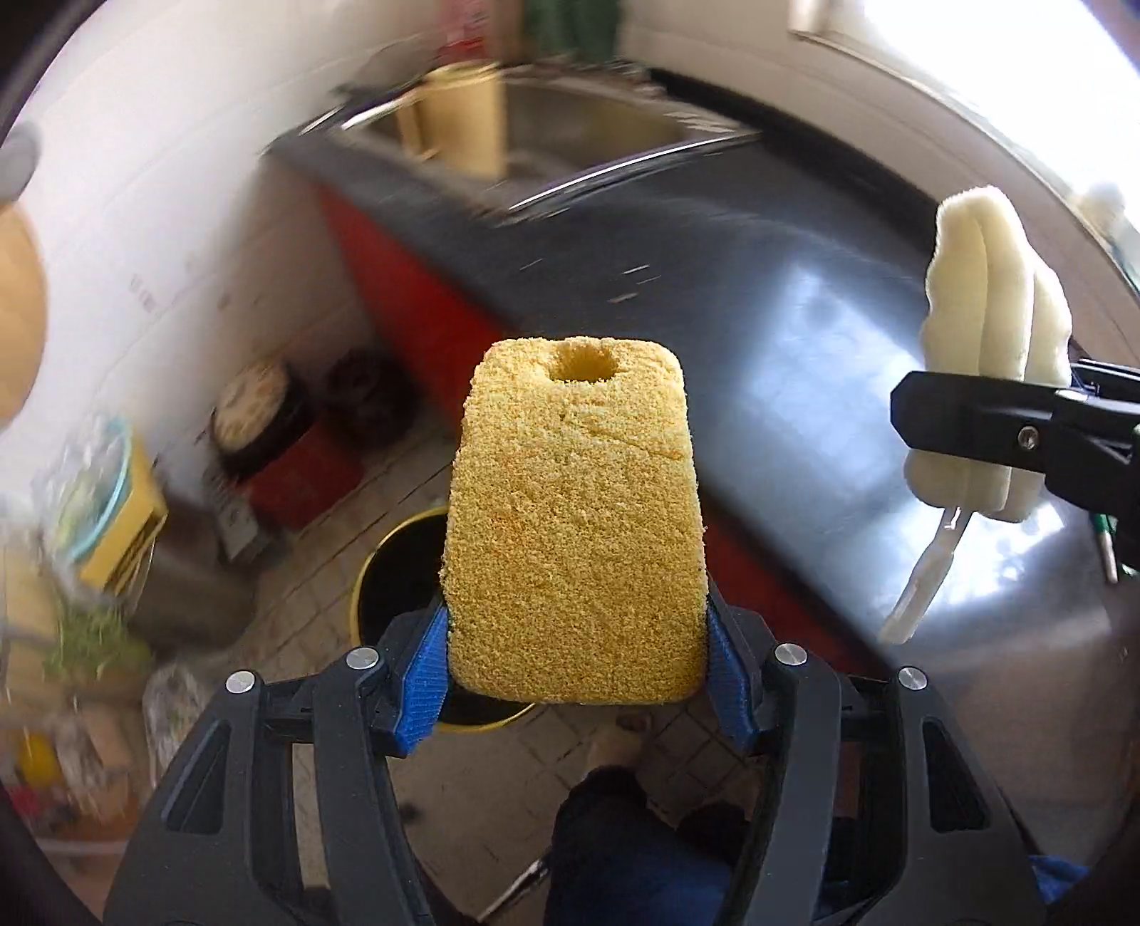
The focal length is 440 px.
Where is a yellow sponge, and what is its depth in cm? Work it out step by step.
Location: (576, 583)
Opposite edges: (448, 520), (700, 520)
Size in pixels = 700 − 448 = 252 px
Actual size ≈ 6.3 cm
Distance = focal length × actual size ÷ size in pixels = 440 × 6.3 ÷ 252 = 11.0 cm
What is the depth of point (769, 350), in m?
0.236
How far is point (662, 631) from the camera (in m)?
0.096
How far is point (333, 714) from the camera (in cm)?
5.6
